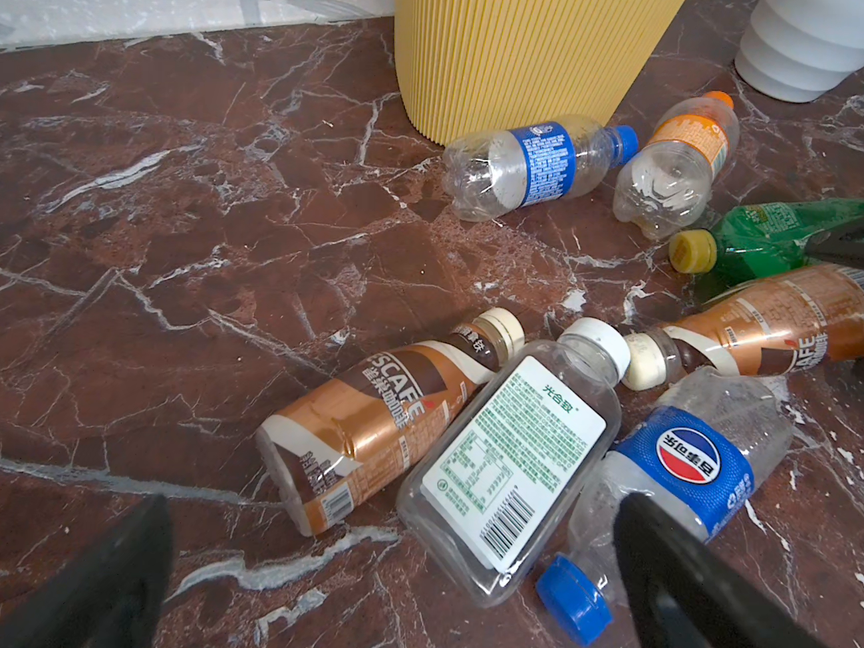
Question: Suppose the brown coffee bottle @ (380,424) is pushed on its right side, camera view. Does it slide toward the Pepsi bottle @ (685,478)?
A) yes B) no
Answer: B)

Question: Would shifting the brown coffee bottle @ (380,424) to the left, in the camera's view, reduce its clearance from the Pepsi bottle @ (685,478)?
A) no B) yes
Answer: A)

